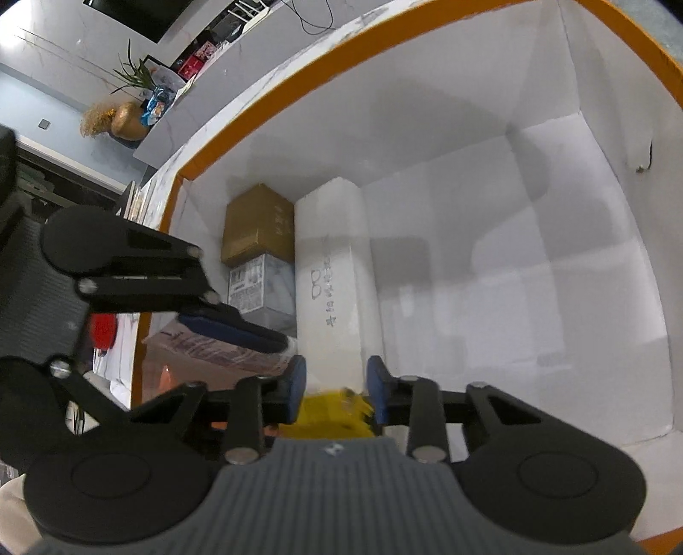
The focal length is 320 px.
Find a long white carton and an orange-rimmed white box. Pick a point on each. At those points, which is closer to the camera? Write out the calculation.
Long white carton: pixel (333, 273), depth ≈ 20.3 cm
Orange-rimmed white box: pixel (383, 85), depth ≈ 15.6 cm
Depths: 15.6 < 20.3
Closer: orange-rimmed white box
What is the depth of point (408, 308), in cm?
19.7
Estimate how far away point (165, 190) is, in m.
0.619
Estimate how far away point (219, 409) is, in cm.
8.6
